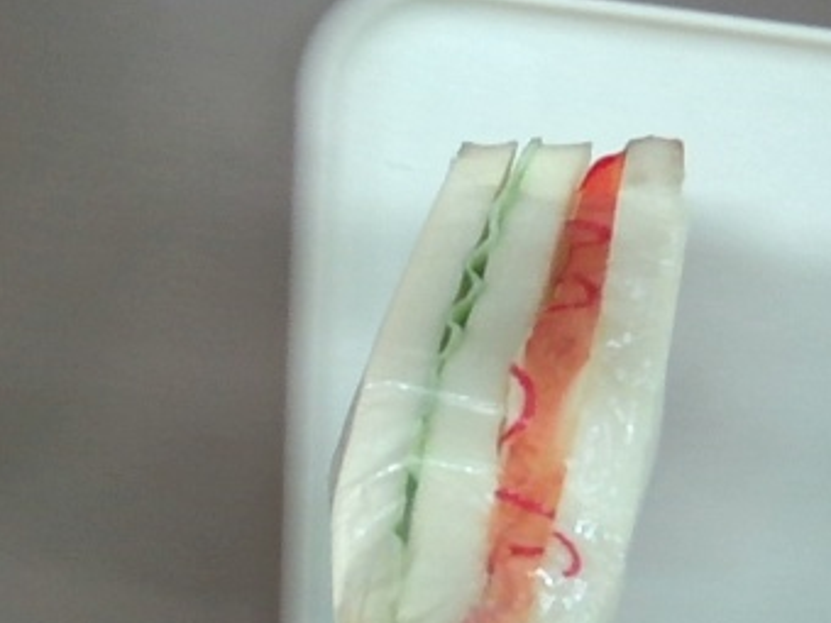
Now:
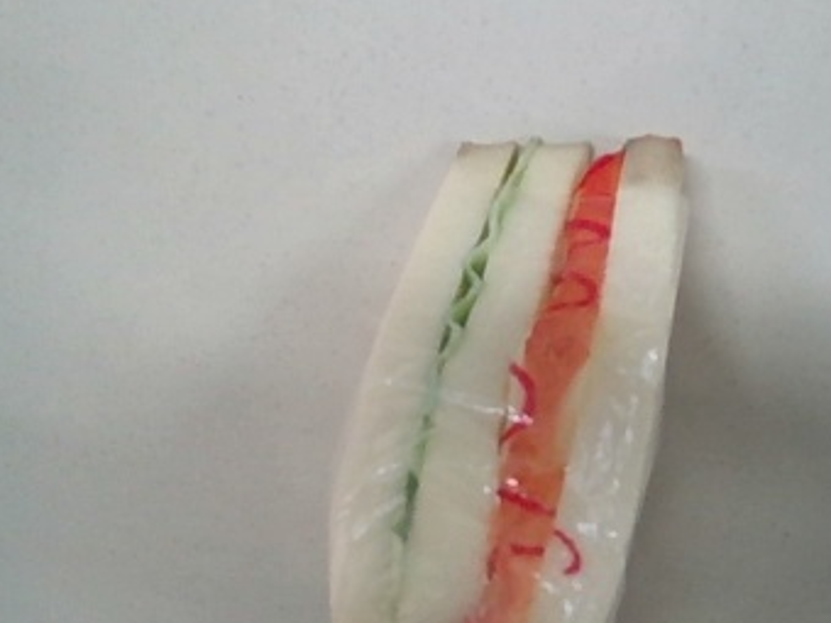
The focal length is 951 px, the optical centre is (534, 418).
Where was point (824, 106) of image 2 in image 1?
out of view
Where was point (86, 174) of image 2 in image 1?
hidden
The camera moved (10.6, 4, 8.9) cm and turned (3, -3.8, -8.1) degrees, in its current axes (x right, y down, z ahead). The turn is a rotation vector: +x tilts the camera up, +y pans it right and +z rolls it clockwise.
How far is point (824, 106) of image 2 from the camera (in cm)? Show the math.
Same point in image 1: out of view, so can't triangulate
Depth by eye ~ 18.8 cm
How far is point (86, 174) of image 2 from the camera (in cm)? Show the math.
Same point in image 1: hidden, so can't triangulate
Depth by eye ~ 21.1 cm
